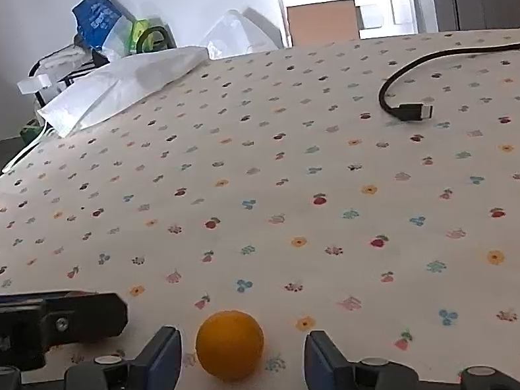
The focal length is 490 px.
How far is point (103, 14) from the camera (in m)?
1.691
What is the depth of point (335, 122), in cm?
30.4
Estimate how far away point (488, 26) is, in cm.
137.0
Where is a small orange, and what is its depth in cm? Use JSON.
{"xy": [230, 344], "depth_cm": 16.7}
